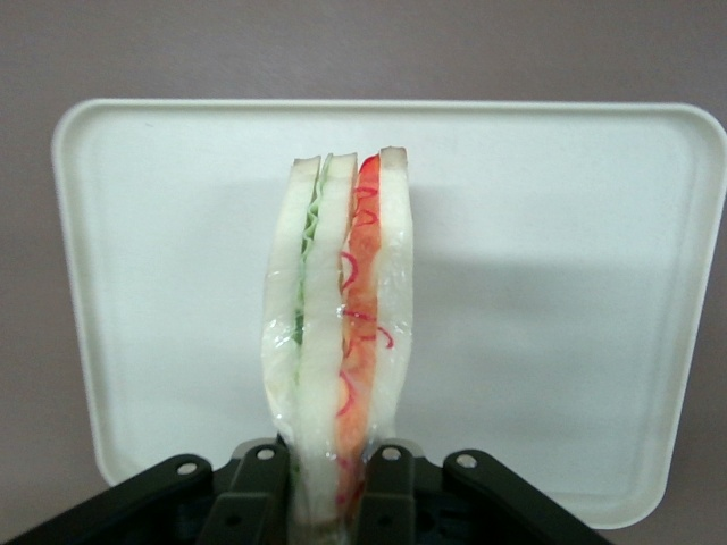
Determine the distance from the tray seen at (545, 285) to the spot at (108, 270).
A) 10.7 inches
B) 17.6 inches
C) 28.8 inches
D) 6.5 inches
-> A
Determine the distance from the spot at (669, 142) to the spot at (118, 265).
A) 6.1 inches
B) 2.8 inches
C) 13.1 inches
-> C
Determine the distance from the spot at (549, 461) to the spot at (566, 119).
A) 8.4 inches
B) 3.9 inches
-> A
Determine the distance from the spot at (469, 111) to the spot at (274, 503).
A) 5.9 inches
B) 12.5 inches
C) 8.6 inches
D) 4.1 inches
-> C
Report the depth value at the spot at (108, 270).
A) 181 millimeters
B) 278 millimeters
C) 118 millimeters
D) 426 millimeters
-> B
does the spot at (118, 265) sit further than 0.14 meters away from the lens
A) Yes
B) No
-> A
